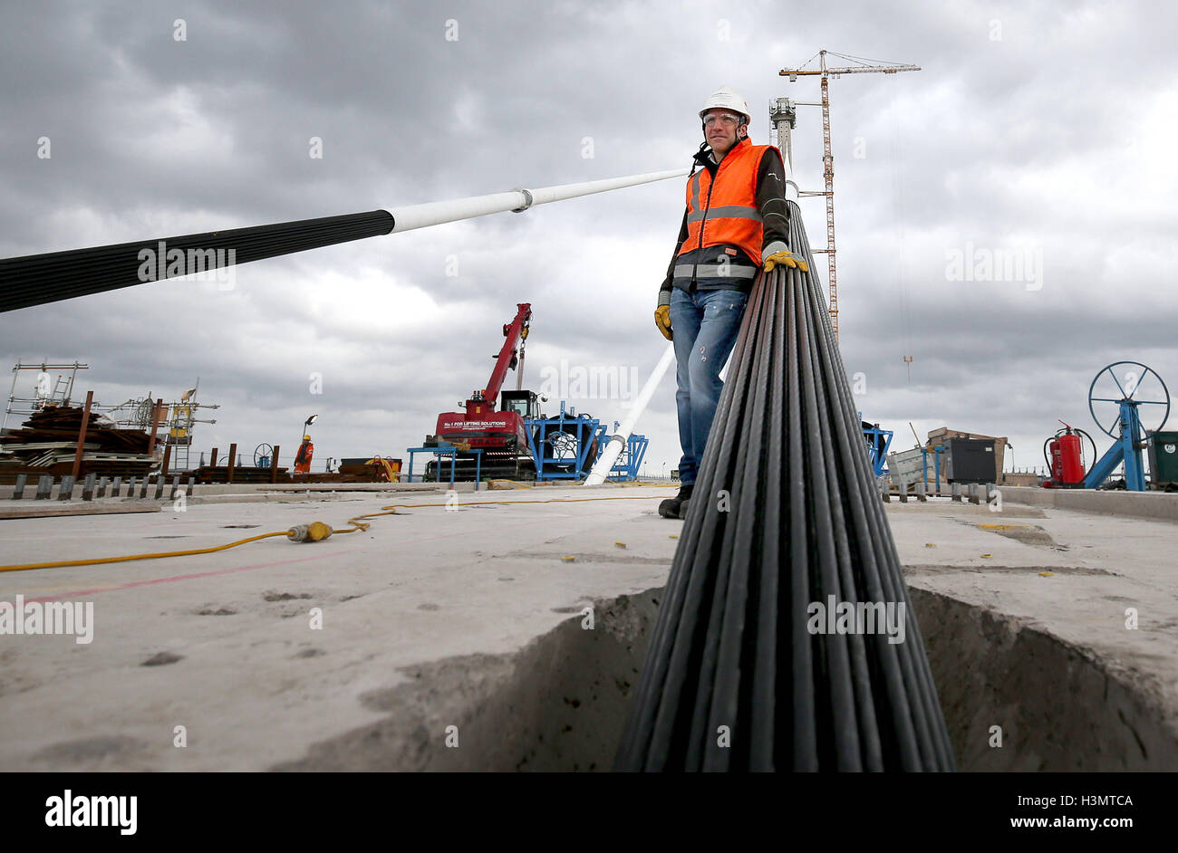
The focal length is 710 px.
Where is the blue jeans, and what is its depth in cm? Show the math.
Pixel: (701, 362)
Edge pixels: (687, 484), (710, 292)
Size in the image = √((710 - 687)² + (484 - 292)²) = 193 px
Actual size ≈ 85.8 cm
Depth = focal length · actual size / size in the image = 710 · 85.8 / 193 = 315.6 cm
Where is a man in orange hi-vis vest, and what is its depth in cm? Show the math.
Pixel: (719, 266)
Edge pixels: (672, 517), (743, 100)
Size in the image = √((743 - 672)² + (517 - 100)²) = 423 px
Actual size ≈ 185.6 cm
Depth = focal length · actual size / size in the image = 710 · 185.6 / 423 = 311.5 cm
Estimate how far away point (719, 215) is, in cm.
310.3
